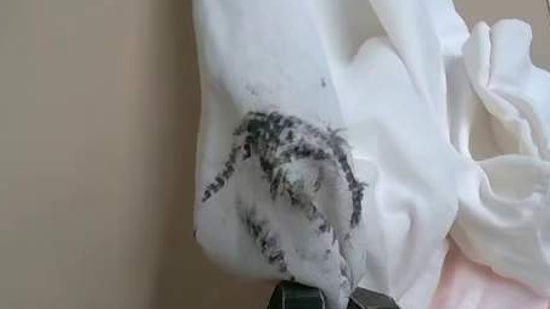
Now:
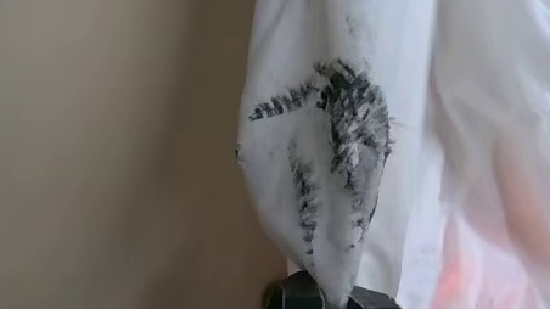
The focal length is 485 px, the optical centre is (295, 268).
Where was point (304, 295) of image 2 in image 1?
on the gripper
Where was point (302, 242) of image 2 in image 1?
moved
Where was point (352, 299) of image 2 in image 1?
on the gripper
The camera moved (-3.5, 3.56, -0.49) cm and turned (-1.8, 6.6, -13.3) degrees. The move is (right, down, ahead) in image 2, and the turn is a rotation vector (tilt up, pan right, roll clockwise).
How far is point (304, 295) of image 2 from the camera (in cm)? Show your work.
Same point in image 1: it moves with the camera, so can't triangulate
Depth ≈ 7.4 cm
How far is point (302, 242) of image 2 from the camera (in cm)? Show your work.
Same point in image 1: it moved, so can't triangulate
Depth ≈ 7.9 cm
